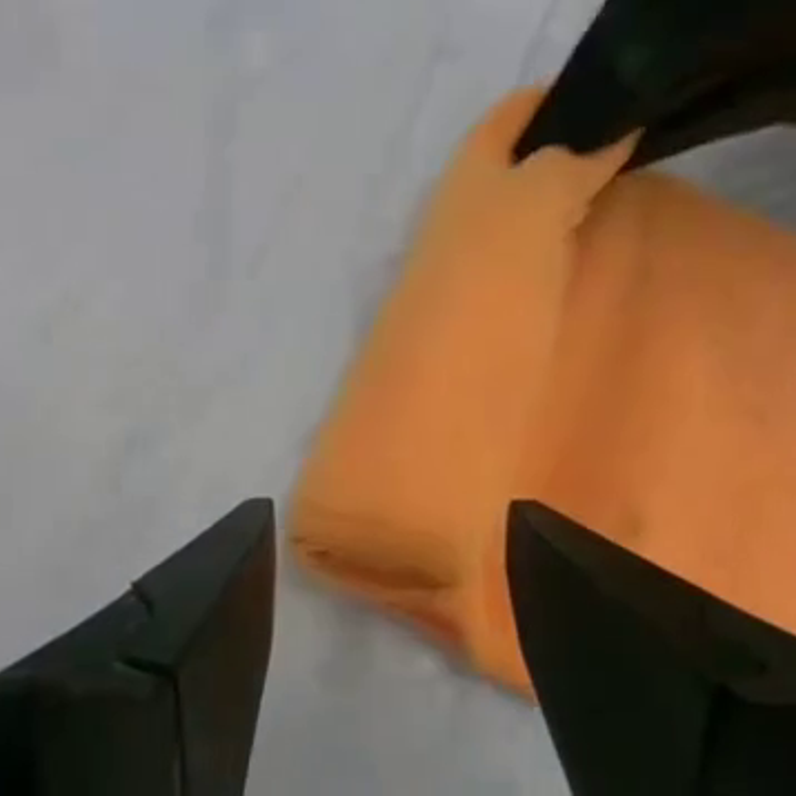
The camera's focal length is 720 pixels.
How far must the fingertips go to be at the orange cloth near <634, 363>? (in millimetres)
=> 122 millimetres from the fingertips.
